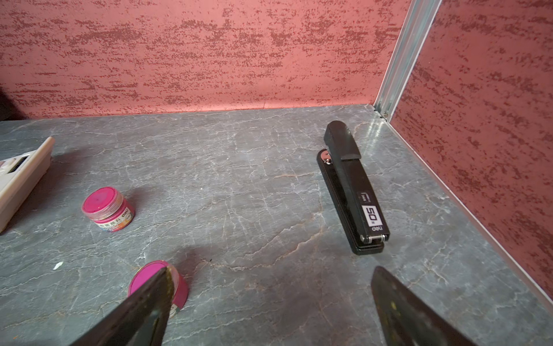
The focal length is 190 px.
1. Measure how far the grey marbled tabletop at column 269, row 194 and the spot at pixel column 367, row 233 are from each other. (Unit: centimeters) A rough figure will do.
12
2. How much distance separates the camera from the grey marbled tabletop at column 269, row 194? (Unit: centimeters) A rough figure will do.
25
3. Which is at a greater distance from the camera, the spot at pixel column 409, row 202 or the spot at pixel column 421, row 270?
spot at pixel column 409, row 202
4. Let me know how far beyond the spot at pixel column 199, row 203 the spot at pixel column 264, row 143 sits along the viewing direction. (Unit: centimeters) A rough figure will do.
8
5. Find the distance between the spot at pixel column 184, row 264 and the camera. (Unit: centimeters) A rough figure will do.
19
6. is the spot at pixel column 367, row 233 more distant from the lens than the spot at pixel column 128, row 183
Nope.
